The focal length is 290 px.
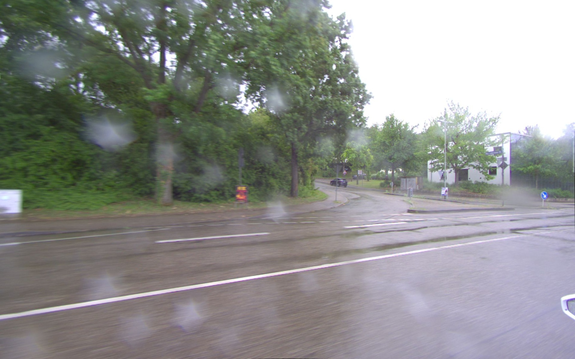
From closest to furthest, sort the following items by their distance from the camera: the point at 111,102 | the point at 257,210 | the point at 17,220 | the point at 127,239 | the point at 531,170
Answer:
the point at 17,220 < the point at 257,210 < the point at 127,239 < the point at 111,102 < the point at 531,170

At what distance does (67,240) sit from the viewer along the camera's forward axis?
41.2 feet

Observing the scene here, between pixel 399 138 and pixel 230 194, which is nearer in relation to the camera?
pixel 230 194

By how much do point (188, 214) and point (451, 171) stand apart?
5332 centimetres

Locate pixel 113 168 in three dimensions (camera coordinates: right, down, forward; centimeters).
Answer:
(-1001, -74, 1673)

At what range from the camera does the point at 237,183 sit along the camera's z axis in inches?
630

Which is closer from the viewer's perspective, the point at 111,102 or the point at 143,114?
the point at 143,114

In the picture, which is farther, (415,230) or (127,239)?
(127,239)

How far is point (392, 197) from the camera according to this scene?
1125 inches

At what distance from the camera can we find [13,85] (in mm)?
14755

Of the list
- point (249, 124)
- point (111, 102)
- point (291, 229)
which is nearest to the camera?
point (291, 229)

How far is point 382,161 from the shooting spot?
53.4m

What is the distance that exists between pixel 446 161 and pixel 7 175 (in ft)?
162

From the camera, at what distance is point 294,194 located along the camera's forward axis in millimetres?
23171

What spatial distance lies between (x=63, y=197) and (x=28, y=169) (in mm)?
1813

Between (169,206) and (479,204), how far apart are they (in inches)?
748

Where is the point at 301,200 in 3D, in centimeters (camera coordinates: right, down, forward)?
(87, 131, 2104)

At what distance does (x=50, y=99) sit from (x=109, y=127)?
110 inches

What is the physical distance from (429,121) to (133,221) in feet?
157

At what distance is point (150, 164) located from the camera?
16.2 m

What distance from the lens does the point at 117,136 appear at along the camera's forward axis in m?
17.8

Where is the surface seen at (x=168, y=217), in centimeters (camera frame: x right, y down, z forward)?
(-487, 140, 1187)

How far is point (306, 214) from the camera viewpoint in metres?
13.6
